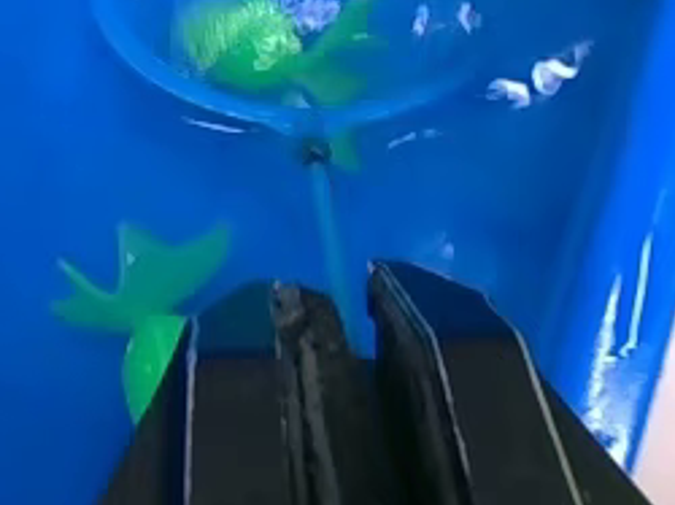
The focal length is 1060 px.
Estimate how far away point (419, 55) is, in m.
0.18
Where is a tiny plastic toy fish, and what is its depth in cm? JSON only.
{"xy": [241, 39], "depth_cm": 18.4}
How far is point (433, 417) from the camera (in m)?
0.07
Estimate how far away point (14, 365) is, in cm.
17.9
